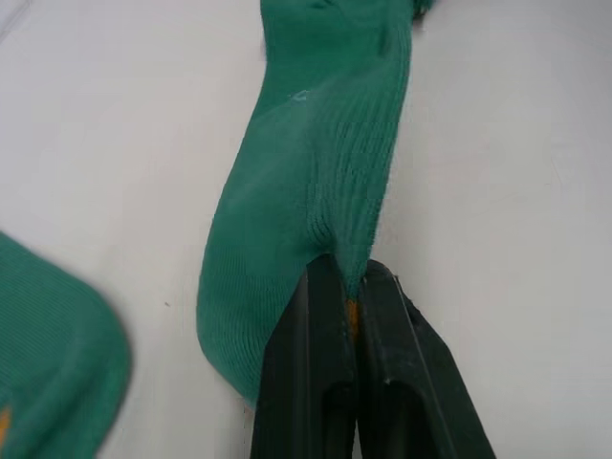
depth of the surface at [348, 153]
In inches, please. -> 3.8 in
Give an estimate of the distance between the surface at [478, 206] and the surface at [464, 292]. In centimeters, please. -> 3.3 cm
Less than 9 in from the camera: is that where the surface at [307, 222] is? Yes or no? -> Yes
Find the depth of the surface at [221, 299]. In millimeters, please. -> 114 mm
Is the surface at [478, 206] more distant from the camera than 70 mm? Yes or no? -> Yes
